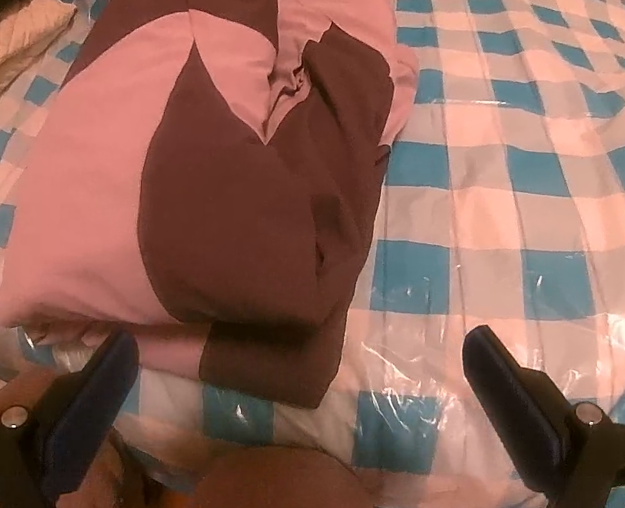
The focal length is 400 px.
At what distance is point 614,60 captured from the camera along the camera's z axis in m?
0.392

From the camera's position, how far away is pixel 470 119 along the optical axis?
1.183 ft

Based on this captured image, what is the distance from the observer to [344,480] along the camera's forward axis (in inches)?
8.73

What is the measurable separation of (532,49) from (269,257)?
1.519 feet

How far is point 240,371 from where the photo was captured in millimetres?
237

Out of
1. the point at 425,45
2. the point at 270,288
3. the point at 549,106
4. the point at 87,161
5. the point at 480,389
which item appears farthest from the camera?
the point at 425,45

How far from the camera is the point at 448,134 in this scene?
35.6 centimetres

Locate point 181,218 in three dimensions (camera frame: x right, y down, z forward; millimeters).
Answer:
(-59, -15, 171)

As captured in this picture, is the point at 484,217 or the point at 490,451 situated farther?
the point at 484,217

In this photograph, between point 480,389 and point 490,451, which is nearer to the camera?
point 480,389

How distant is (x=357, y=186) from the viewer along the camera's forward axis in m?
0.204

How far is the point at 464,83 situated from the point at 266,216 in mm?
335

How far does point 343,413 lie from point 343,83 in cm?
21.8

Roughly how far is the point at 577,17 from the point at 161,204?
675mm

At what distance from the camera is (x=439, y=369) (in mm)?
249

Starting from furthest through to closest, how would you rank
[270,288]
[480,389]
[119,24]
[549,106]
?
[549,106]
[119,24]
[270,288]
[480,389]

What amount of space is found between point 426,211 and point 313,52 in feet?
0.507

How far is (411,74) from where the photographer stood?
33.2 centimetres

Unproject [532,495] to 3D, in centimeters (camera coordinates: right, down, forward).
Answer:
(15.5, 17.4, 21.0)

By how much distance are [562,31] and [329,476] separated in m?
0.625

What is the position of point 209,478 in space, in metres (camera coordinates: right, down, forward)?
(-0.065, 0.147, 0.221)

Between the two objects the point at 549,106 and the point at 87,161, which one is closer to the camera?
the point at 87,161

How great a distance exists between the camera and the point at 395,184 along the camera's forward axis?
33.5 cm
